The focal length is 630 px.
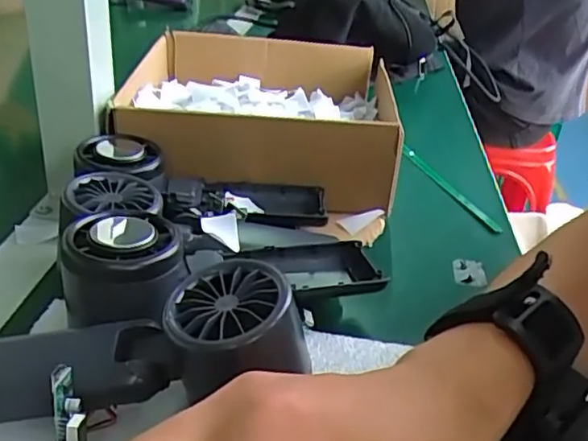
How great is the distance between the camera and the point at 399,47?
0.71m

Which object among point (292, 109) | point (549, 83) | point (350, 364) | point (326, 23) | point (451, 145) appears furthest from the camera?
point (549, 83)

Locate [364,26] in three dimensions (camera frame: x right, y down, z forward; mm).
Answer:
(81, -225, 722)

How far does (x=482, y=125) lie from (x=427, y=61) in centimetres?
51.5

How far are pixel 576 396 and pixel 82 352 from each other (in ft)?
0.67

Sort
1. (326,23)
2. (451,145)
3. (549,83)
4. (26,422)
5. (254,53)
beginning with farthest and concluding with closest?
(549,83) → (326,23) → (451,145) → (254,53) → (26,422)

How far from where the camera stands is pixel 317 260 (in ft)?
1.18

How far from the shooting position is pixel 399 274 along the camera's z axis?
39.7cm

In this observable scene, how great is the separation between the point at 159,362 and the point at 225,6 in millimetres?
1653

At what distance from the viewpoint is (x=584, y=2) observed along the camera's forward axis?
123.3 centimetres

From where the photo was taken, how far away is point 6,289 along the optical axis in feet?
1.14

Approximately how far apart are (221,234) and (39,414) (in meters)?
0.15

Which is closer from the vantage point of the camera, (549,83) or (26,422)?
(26,422)

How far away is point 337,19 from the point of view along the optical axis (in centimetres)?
77.2

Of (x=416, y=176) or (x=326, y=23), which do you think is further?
(x=326, y=23)

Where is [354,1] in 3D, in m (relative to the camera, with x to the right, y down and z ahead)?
(0.068, -0.250, 0.711)

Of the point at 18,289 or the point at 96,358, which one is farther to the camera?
the point at 18,289

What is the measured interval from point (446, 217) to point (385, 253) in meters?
0.07

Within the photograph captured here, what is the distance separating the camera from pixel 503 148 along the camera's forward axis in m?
1.39

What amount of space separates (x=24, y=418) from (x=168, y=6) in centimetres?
93.8

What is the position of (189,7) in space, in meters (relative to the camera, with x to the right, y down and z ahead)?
(-0.175, -0.358, 1.051)

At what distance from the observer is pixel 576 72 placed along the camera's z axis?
1333 mm

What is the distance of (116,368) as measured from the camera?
0.26 m
